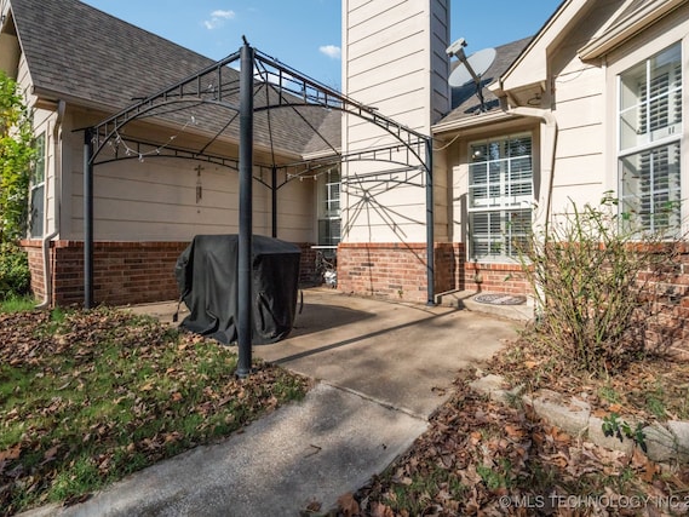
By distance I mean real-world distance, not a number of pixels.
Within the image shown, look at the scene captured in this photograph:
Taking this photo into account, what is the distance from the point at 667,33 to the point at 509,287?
4.07 meters

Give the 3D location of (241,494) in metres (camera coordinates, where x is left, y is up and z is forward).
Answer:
(0.56, -1.28, 1.90)

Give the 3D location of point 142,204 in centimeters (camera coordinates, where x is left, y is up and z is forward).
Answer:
(396, 106, 680)

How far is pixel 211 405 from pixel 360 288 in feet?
16.1

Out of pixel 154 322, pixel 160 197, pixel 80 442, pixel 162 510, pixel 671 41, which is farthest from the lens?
pixel 160 197

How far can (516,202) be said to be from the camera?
21.5ft

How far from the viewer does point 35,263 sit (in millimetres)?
6269

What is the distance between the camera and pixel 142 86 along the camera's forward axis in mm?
7057

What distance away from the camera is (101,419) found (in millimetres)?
2596

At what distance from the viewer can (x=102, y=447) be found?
228cm

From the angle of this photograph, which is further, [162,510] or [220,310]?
[220,310]

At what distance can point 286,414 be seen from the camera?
272 cm

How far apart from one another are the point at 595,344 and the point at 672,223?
64.5 inches

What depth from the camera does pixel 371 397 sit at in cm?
290

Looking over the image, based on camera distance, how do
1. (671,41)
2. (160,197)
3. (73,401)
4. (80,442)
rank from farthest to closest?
(160,197), (671,41), (73,401), (80,442)

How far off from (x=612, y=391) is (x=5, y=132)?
10.7 metres

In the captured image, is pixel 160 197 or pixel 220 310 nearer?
pixel 220 310

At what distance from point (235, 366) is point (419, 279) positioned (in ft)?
13.6

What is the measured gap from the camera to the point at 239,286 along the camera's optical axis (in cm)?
335

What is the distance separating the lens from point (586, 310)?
307 centimetres

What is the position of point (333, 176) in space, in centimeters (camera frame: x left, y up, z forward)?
(31, 226, 976)

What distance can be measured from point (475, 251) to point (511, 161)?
5.74ft
